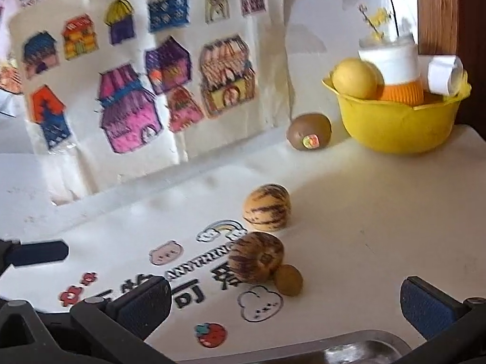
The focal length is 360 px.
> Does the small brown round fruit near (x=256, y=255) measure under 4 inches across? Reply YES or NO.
YES.
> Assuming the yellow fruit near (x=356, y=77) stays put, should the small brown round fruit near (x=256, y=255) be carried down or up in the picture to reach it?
Up.
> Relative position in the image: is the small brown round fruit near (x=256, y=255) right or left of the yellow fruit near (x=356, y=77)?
Left.
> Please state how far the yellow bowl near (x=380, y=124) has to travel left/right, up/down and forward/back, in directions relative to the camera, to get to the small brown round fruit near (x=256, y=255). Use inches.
Left 5.9 inches, down 5.7 inches, back 5.0 inches.
